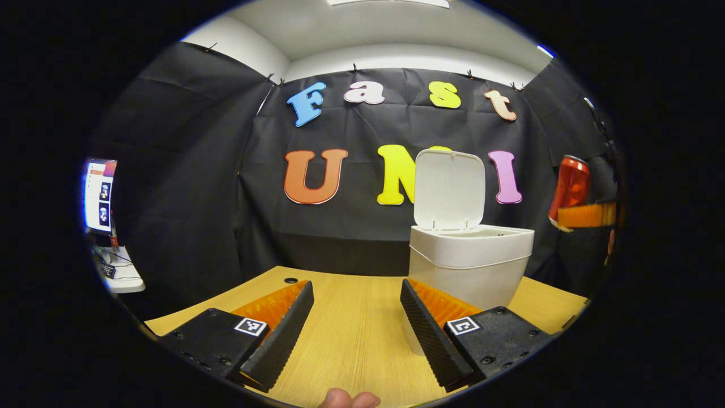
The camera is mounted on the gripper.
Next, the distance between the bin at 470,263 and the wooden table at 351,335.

31.4 cm

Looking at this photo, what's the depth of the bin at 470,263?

17.8 cm

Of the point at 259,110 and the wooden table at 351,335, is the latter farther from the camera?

No

